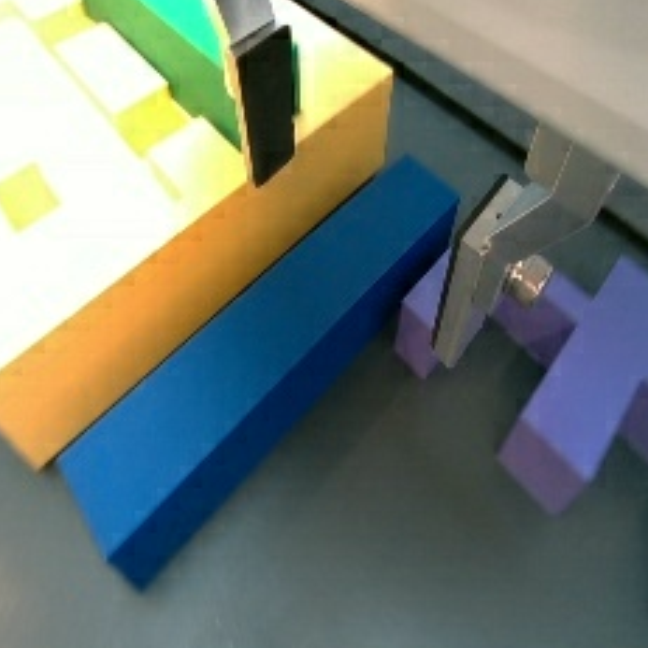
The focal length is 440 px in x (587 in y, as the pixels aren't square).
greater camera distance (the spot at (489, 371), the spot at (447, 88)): The spot at (447, 88)
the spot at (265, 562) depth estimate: 18 centimetres
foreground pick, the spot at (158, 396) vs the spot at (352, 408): The spot at (158, 396)
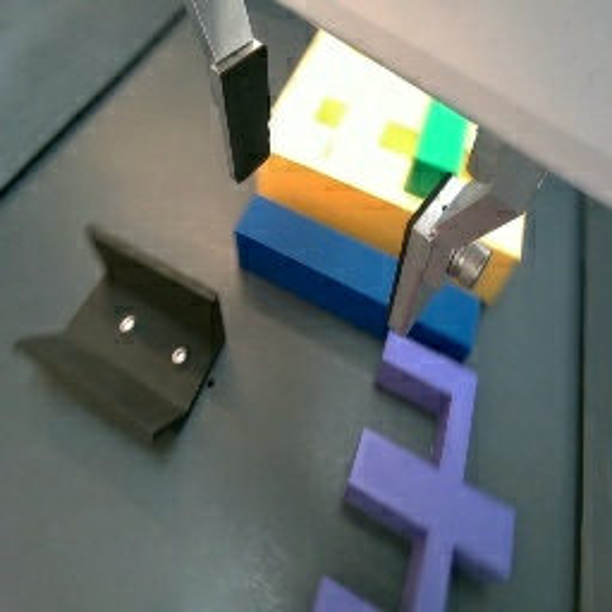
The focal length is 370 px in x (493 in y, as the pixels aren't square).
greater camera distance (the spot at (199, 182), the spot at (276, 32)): The spot at (276, 32)
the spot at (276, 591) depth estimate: 23 centimetres
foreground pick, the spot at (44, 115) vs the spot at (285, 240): The spot at (285, 240)
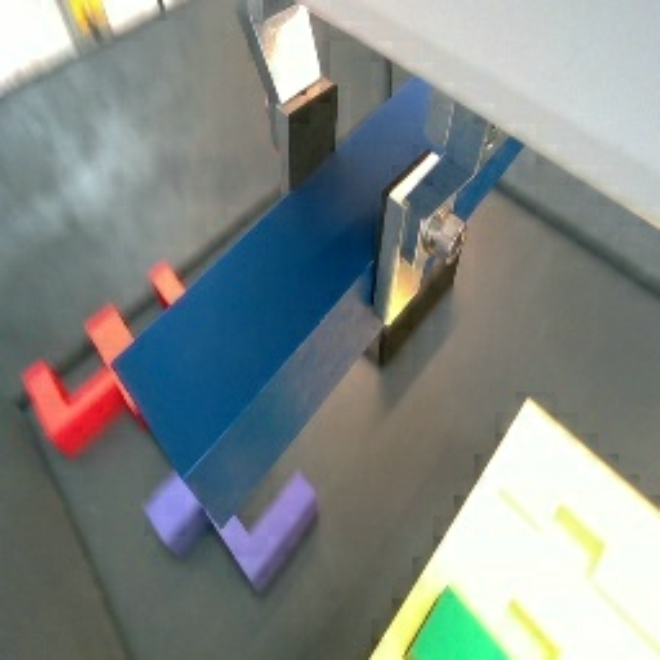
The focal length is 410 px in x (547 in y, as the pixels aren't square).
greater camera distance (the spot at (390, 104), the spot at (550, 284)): The spot at (550, 284)
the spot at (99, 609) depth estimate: 30 centimetres
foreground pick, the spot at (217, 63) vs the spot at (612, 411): The spot at (612, 411)
